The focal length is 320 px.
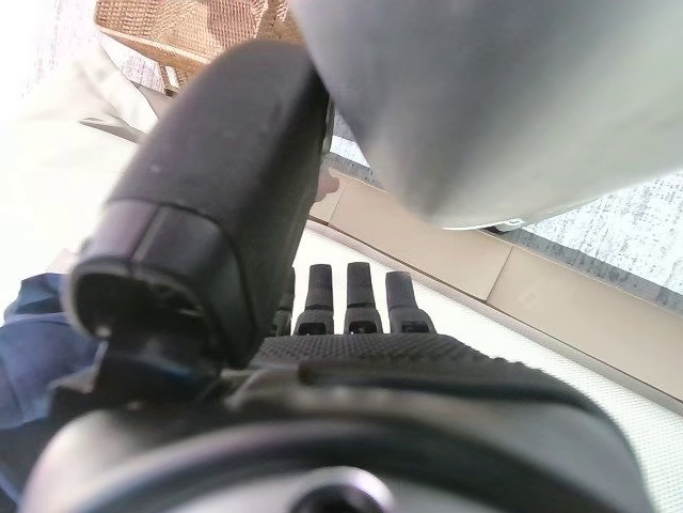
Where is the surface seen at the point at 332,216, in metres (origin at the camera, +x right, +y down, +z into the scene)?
(0.024, -0.055, 0.460)

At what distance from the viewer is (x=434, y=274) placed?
1.248 ft

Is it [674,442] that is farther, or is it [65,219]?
[65,219]

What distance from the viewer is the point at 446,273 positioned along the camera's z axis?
1.237 feet

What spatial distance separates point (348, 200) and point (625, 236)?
1.405 ft

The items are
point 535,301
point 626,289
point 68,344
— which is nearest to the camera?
point 68,344

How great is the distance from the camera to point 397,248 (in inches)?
16.20

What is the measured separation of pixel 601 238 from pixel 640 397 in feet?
0.966

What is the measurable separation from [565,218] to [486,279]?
0.876ft

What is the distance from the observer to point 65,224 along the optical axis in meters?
0.390

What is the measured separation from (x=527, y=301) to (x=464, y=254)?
0.079 m

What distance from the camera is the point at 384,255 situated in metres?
0.412

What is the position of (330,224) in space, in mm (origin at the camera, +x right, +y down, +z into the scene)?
(21, -42, 457)

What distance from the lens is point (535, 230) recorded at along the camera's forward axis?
527mm

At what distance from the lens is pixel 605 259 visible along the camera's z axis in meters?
0.497

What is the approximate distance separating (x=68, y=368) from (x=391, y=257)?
33.8 centimetres

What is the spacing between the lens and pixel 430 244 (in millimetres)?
396

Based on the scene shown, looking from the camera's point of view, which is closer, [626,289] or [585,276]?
[585,276]

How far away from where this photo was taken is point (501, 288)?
357mm

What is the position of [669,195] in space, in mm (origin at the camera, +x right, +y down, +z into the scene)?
(520, -87, 465)

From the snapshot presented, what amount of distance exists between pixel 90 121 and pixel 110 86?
4.67 inches

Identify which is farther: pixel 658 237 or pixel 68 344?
pixel 658 237

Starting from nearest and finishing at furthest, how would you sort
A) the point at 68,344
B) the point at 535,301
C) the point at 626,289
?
the point at 68,344, the point at 535,301, the point at 626,289
